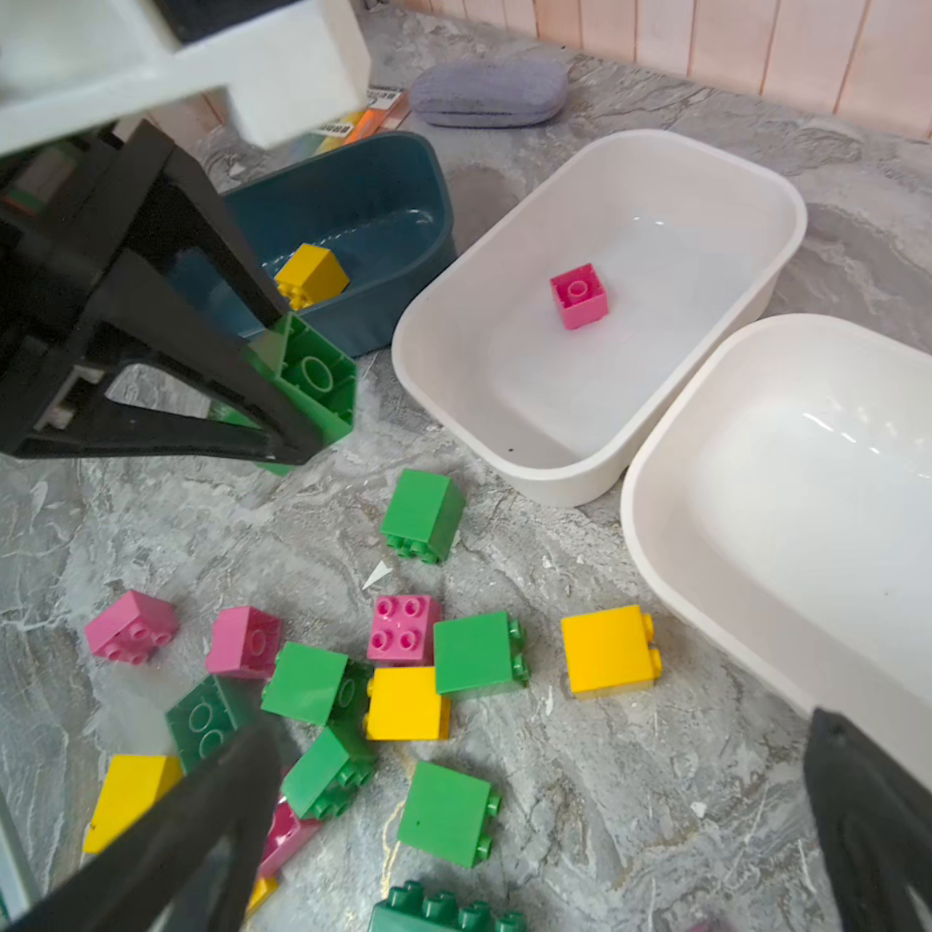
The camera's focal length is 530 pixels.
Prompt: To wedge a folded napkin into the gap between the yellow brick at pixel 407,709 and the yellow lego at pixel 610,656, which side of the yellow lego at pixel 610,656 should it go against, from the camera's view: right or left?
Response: left

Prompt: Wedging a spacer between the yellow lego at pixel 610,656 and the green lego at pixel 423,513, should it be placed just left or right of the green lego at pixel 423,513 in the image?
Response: right

